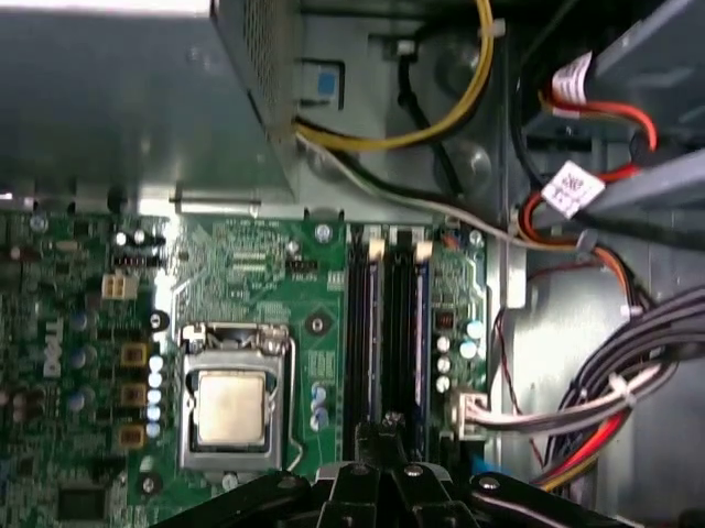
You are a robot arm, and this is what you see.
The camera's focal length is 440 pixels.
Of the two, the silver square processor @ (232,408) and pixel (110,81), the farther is the silver square processor @ (232,408).
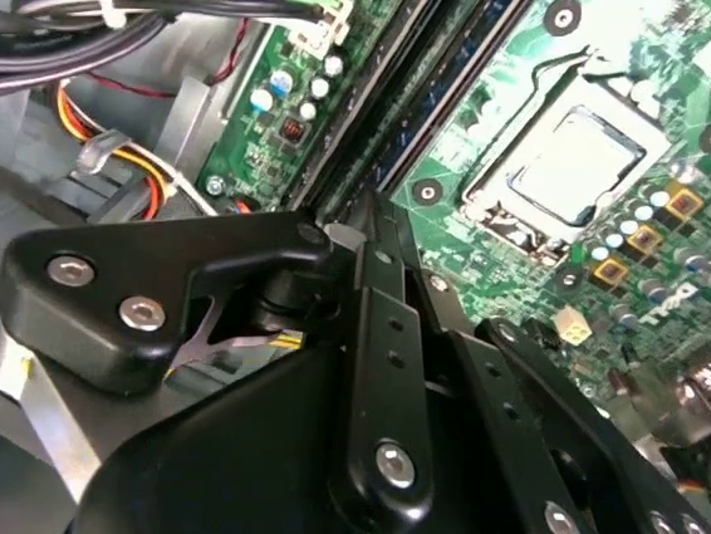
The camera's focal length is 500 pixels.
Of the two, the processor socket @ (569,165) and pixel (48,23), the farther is the processor socket @ (569,165).
